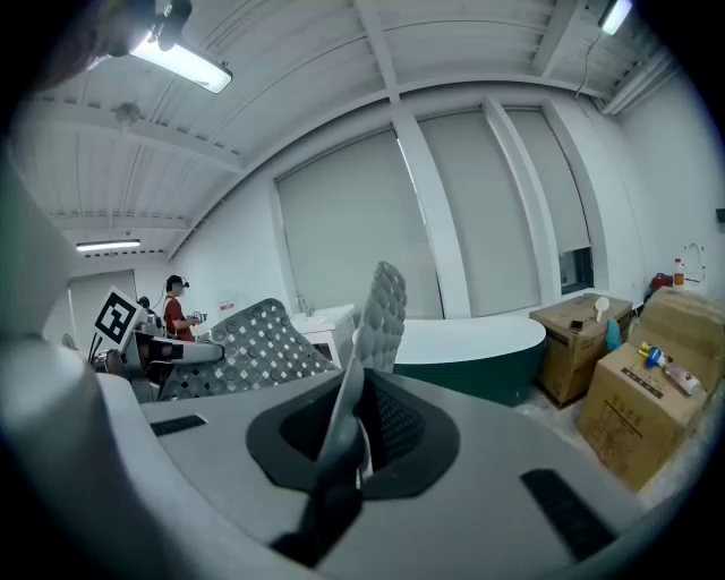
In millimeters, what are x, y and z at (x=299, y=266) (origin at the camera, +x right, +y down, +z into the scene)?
(-743, -226, 1917)

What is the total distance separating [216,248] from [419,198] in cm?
293.3

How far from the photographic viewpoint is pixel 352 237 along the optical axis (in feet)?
5.55

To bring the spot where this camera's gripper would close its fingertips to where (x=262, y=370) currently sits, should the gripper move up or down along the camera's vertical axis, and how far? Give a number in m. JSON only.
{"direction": "down", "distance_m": 0.089}

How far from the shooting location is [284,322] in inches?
12.66

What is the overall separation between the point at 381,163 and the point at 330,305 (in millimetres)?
1589

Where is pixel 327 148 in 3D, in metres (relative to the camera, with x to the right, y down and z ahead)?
(-0.403, -1.563, 1.620)

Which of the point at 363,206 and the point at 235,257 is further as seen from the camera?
the point at 235,257

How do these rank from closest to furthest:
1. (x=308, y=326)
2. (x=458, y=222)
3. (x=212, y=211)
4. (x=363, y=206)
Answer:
(x=308, y=326), (x=458, y=222), (x=363, y=206), (x=212, y=211)

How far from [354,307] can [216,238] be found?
97.74 inches

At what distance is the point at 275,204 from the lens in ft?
6.10

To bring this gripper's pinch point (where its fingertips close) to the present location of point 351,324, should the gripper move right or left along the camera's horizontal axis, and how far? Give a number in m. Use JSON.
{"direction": "left", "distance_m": 0.101}

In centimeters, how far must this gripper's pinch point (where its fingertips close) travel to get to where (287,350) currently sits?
24.4

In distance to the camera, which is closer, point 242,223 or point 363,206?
point 363,206

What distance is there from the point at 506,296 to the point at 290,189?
2.62 meters

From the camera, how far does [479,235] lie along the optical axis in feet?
4.39

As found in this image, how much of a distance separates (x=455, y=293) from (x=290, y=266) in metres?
1.78

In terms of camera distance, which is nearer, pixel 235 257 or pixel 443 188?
pixel 443 188

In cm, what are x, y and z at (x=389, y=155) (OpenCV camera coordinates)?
(26.0, -131.9, 147.4)

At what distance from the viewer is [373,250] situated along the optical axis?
165.0cm

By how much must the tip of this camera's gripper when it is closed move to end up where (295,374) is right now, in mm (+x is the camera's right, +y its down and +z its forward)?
(-119, 110, 176)

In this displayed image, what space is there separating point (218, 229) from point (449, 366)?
10.804 feet

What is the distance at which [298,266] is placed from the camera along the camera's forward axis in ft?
6.30

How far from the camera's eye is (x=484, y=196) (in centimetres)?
127.1

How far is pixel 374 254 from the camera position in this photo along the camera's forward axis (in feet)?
5.42

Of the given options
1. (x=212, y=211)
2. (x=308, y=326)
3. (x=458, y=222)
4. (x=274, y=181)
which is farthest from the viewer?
(x=212, y=211)

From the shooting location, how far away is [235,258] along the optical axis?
2.06m
